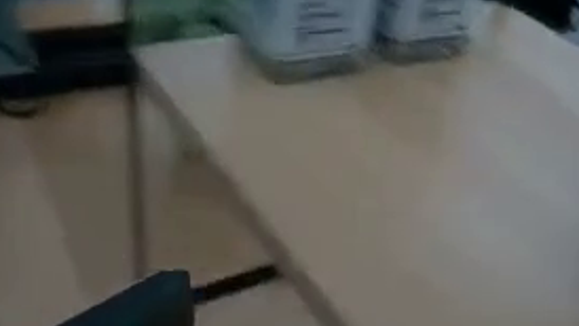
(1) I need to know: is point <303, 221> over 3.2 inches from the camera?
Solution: yes
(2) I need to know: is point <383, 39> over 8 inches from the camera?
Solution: yes
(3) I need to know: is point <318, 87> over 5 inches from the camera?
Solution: yes
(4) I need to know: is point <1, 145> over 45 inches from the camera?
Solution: no
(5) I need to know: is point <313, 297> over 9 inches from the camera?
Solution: no
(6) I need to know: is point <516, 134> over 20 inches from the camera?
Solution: no
